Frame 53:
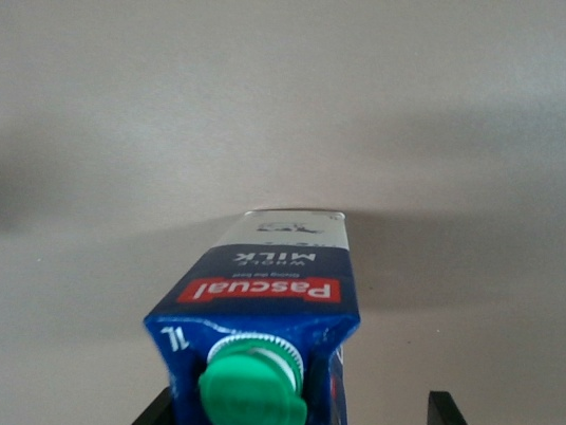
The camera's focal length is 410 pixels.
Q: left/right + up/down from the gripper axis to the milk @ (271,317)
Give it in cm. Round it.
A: Left: 1cm and up: 4cm.
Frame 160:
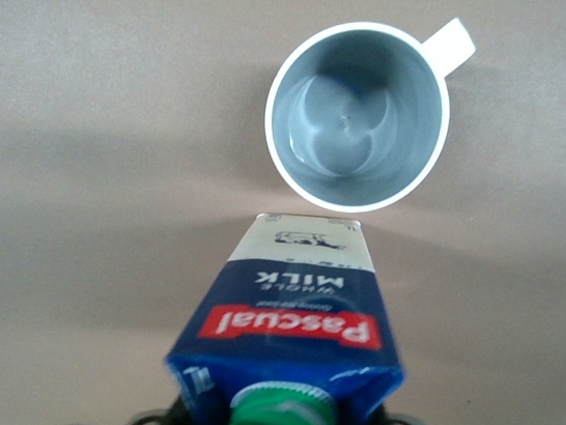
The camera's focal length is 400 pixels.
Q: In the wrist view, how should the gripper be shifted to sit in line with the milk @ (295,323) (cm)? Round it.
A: Right: 1cm and up: 4cm.
